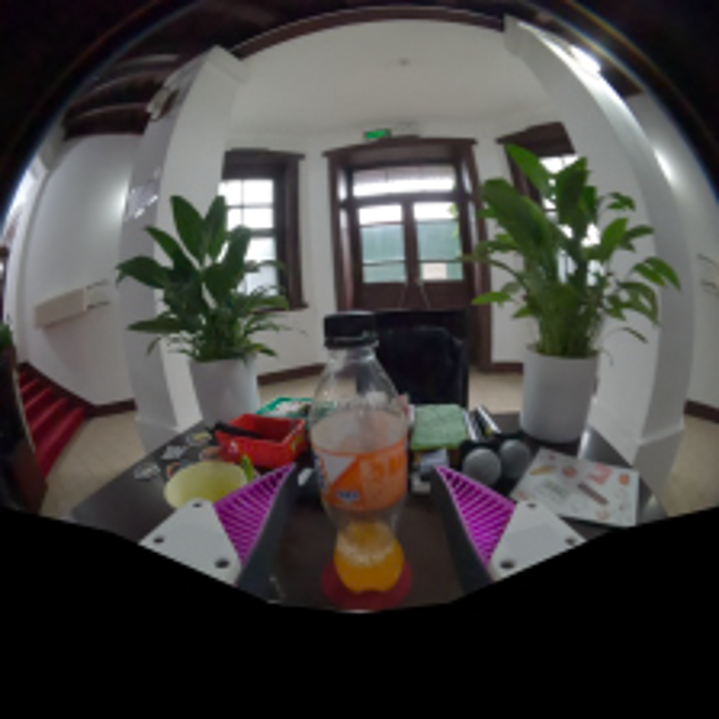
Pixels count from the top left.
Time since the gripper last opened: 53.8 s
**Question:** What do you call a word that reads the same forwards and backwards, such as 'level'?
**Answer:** A word that reads the same in both directions is called a palindrome.

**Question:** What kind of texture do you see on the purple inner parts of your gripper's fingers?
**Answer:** They have a ridged texture, with a row of thin parallel ribs.

**Question:** Okay, how far behind the point at (x=489, y=473) does the point at (x=473, y=444) sit? A rough figure will do. Say it as you would aloud.
**Answer:** Six centimetres

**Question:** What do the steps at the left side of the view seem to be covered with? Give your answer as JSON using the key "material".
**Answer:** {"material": "carpet"}

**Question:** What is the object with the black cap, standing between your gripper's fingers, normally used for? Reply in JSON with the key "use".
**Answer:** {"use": "holding a drink"}

**Question:** Looking at this photo, is the point at (x=219, y=364) farther from the camera than the yellow bowl near (x=207, y=483)?
**Answer:** Yes

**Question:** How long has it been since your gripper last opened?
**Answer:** It has been 53.8 s since the gripper last opened.

